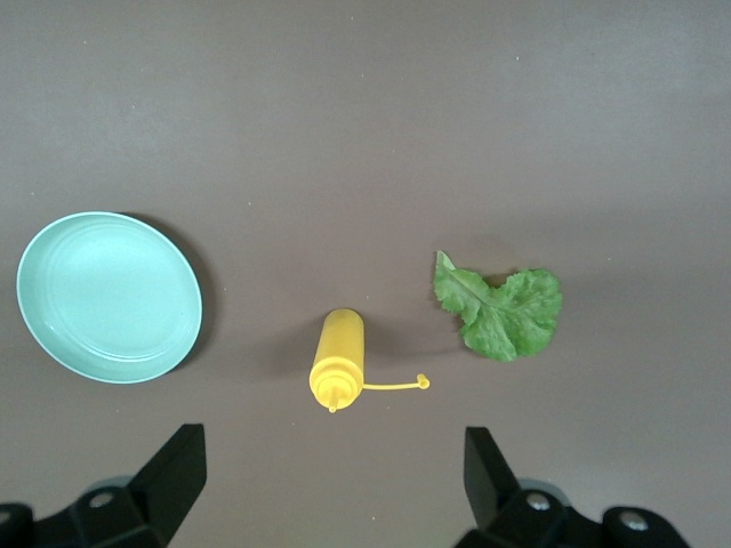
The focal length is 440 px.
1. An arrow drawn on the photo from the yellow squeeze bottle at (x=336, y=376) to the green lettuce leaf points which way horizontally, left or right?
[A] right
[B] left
[A]
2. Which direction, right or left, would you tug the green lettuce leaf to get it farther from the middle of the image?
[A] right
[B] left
[A]
